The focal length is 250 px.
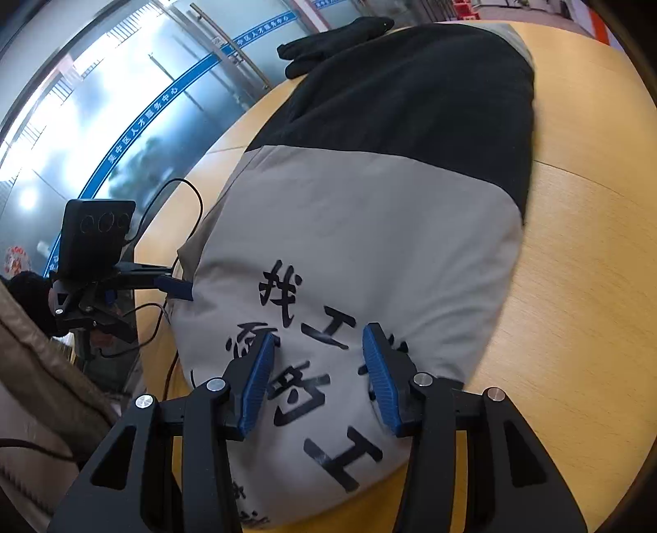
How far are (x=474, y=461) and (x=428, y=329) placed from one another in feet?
0.204

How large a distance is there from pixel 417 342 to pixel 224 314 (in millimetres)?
114

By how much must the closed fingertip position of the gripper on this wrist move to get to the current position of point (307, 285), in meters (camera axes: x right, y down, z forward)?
(-0.004, -0.029, 0.005)

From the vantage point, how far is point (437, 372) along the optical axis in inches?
3.65

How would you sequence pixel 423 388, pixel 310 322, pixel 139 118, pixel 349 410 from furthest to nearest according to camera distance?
pixel 139 118
pixel 310 322
pixel 349 410
pixel 423 388

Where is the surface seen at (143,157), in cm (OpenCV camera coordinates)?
(-126.6, -85.2, 143.7)

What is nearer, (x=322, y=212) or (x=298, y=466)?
(x=298, y=466)

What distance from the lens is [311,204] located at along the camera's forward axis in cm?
15.6

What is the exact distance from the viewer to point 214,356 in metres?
0.143

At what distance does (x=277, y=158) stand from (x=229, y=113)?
198.6cm

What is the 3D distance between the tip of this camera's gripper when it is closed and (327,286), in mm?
30

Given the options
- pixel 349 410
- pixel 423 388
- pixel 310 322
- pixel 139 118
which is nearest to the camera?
pixel 423 388

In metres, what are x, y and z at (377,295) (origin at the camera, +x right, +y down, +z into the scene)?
(0.030, 0.011, 0.117)

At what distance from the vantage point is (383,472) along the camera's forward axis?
7.7 centimetres

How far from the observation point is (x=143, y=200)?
159.0 cm

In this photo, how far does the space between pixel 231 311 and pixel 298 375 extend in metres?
0.065

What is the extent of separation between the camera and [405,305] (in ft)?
0.362

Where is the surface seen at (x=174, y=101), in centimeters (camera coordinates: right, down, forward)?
(-103.2, -126.1, 135.8)

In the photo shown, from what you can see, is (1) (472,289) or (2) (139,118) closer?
(1) (472,289)

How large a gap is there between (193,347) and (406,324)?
0.444 ft

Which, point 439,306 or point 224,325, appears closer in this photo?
point 439,306

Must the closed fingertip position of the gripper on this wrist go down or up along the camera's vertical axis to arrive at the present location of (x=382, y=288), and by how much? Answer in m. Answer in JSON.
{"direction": "up", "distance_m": 0.029}

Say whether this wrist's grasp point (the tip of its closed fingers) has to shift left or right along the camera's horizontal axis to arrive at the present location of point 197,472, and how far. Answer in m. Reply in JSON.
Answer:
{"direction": "left", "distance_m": 0.028}

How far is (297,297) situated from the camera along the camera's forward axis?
0.136m

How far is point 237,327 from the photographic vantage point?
0.144 meters

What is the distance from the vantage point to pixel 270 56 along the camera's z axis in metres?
1.561

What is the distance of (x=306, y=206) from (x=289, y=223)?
0.61 inches
